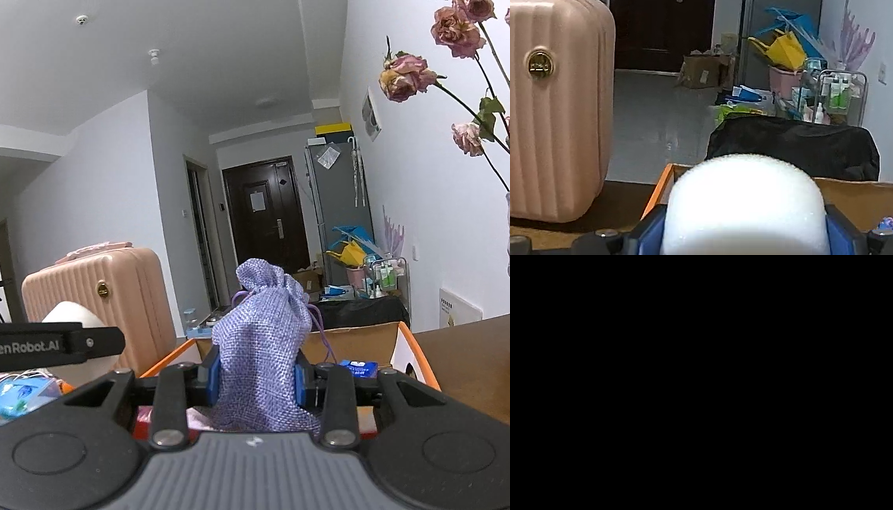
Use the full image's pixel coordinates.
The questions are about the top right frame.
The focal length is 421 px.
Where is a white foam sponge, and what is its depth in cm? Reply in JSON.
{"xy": [744, 233], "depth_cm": 11.7}
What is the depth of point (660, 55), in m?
4.702
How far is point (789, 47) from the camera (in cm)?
258.1
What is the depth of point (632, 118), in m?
3.155
